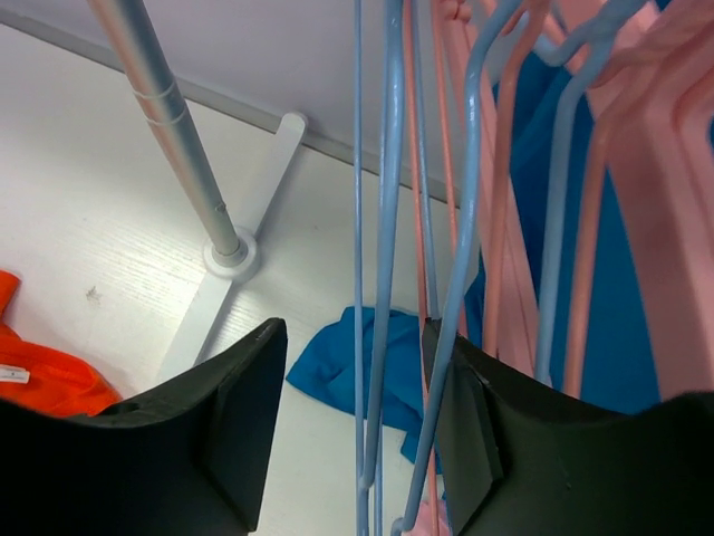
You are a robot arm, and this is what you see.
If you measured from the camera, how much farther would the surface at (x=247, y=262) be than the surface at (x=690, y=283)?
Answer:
~14.3 inches
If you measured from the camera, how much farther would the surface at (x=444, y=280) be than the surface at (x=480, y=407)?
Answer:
~16.3 inches
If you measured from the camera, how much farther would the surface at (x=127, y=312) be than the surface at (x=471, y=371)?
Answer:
~14.1 inches
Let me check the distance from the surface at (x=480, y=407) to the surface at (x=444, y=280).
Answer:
~16.6 inches
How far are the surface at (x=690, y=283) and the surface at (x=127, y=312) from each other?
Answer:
~18.6 inches
